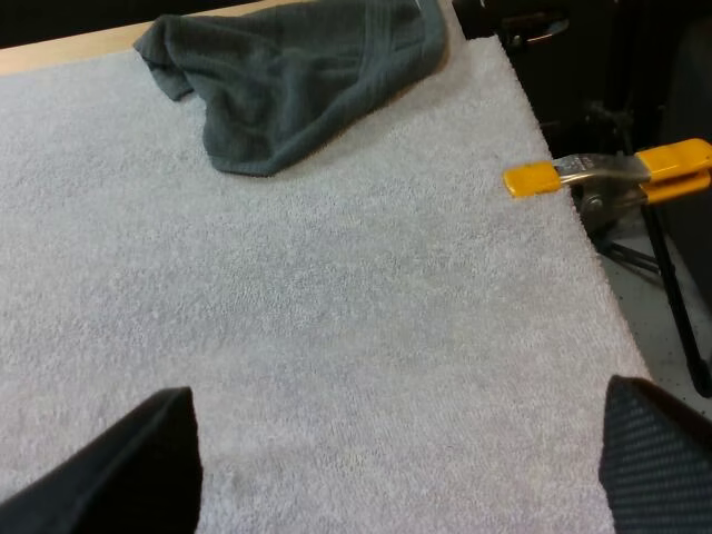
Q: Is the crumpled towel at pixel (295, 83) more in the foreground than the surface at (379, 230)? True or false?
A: false
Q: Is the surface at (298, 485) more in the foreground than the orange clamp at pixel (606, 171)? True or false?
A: true
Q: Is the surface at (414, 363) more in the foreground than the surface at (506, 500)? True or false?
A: false
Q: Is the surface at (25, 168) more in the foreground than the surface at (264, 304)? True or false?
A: false
